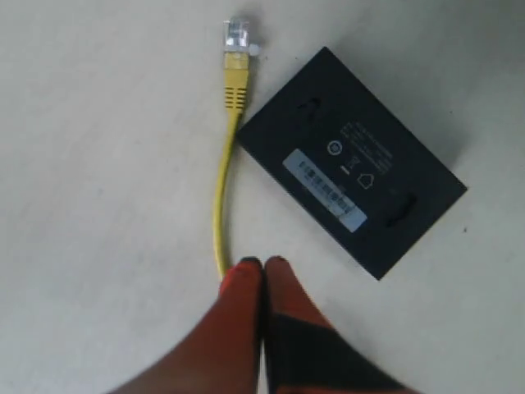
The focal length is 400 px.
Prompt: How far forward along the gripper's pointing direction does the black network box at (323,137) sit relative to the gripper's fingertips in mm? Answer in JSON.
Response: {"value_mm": 59}

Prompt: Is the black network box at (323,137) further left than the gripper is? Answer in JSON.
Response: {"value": false}

